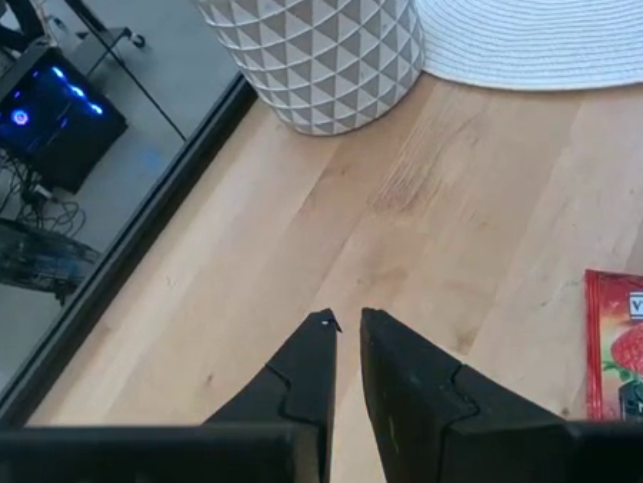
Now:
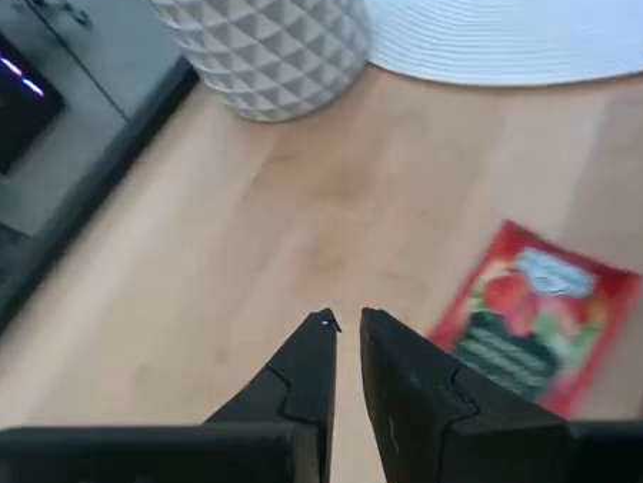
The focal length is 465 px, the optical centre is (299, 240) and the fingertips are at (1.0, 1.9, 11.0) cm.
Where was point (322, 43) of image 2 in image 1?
[377, 56]
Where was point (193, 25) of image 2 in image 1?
[251, 44]
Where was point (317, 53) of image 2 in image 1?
[373, 66]
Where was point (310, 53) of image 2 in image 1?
[366, 66]
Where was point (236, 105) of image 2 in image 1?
[292, 120]
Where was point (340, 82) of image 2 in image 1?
[396, 93]
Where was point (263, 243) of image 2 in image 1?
[322, 255]
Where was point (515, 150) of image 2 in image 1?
[581, 157]
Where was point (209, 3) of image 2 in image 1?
[266, 23]
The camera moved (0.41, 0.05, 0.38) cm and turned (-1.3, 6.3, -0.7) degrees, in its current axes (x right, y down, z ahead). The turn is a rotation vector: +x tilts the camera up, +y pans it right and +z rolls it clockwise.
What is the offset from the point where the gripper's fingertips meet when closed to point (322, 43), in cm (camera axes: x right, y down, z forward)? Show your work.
In image 1: (377, 56)
Lens distortion: small
Without the rotation = (377, 56) rotated by (1.3, -6.3, 0.7) degrees = (328, 47)
Disparity in x = 328 - 322 = 6 px, too small to triangulate
Depth by eye ≈ 29.3 cm
Right of the camera = (x - centre x) · depth / focal length = (322 - 299) · 29.3 / 465 = 1.4 cm
Down from the camera = (y - centre y) · depth / focal length = (43 - 240) · 29.3 / 465 = -12.4 cm
Offset = (right, down, depth) - fingertips = (1.4, -12.4, 29.3) - (1.0, 1.9, 11.0) = (0.4, -14.3, 18.3) cm
Is that point where the fingertips would close? no
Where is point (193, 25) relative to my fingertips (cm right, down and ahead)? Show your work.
In image 1: (251, 44)
Lens distortion: small
Without the rotation = (251, 44) rotated by (1.3, -6.3, 0.7) degrees = (200, 27)
Disparity in x = 200 - 193 = 7 px, too small to triangulate
Depth by eye ≈ 27.3 cm
Right of the camera ≈ -6.3 cm
Down from the camera ≈ -12.8 cm
Offset = (right, down, depth) - fingertips = (-6.3, -12.8, 27.3) - (1.0, 1.9, 11.0) = (-7.3, -14.7, 16.3) cm
Is that point where the fingertips would close? no
